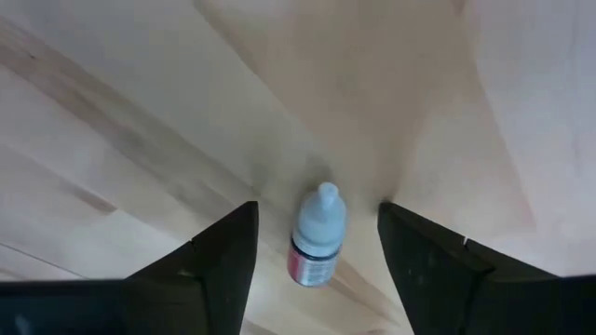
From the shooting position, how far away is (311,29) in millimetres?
67

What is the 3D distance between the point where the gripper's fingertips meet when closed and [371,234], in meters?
0.023

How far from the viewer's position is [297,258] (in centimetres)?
11.4

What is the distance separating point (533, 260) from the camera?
121 mm

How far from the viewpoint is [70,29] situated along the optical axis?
0.071m

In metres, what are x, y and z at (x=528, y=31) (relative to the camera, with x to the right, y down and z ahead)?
(0.049, -0.028, 0.063)

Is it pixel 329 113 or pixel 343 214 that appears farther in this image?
pixel 343 214

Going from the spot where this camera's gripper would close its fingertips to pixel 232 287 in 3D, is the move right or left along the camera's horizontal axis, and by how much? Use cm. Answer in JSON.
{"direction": "left", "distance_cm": 2.6}

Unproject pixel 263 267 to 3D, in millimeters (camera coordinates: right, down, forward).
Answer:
(-16, 49, 145)

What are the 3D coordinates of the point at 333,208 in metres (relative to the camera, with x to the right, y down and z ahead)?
(0.013, 0.015, 0.103)

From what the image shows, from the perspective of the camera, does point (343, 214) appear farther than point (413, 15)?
Yes

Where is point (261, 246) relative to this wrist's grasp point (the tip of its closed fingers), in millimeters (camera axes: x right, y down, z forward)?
(-26, 16, 22)

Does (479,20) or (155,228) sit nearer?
(479,20)

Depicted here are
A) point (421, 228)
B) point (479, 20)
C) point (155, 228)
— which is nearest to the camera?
point (479, 20)

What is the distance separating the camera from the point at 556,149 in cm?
8.3

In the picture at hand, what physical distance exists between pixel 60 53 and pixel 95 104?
15 mm

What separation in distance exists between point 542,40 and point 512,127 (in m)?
0.023

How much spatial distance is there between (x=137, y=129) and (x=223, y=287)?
55mm

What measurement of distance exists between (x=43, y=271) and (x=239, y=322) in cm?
15.8

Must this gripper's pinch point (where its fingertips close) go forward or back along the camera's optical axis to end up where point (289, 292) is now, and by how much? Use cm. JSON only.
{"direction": "forward", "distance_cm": 5.4}

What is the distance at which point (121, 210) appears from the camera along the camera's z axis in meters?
0.123

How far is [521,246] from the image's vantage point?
0.115 meters

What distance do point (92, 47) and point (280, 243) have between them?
94 mm

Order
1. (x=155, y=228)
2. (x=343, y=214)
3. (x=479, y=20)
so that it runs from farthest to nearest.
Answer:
(x=155, y=228) → (x=343, y=214) → (x=479, y=20)

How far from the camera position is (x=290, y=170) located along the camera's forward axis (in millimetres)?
98

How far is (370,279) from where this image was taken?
144 mm

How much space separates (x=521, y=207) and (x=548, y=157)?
0.023m
